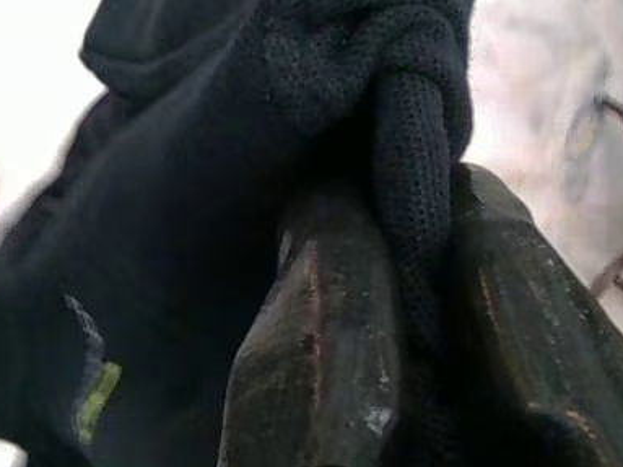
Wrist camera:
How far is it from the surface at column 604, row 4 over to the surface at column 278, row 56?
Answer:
140.6 cm
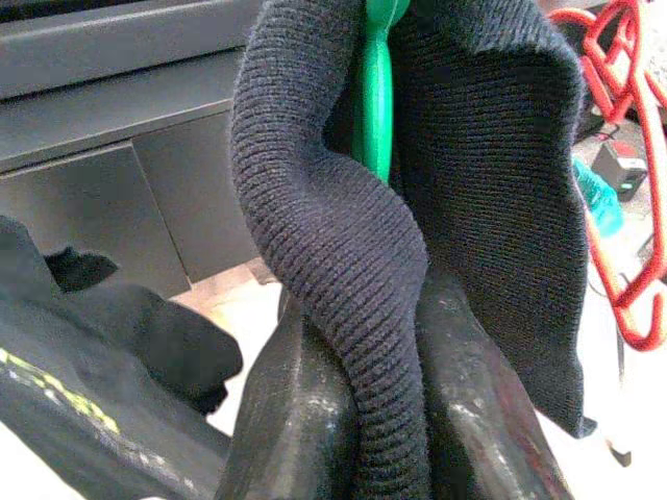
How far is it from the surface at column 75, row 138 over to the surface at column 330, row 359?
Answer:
55.8 cm
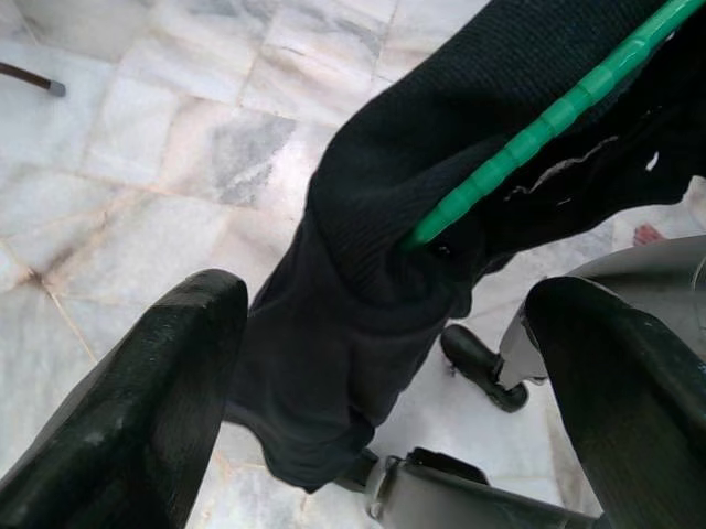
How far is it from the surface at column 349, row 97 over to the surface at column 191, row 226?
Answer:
44.6 cm
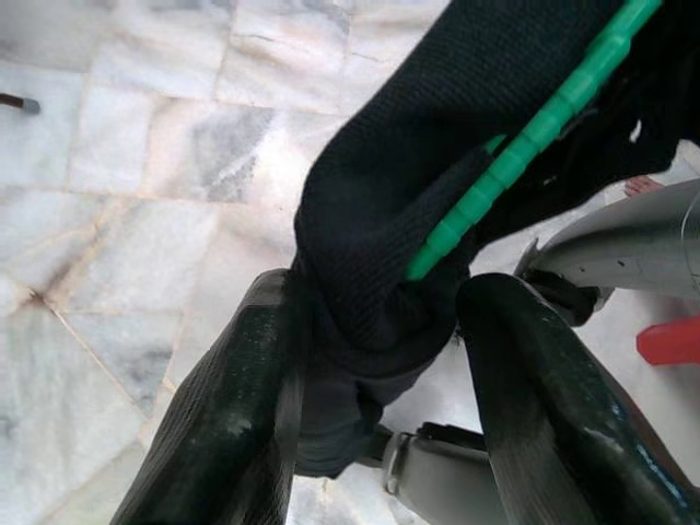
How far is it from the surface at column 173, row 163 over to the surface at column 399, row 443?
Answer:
67.9 cm
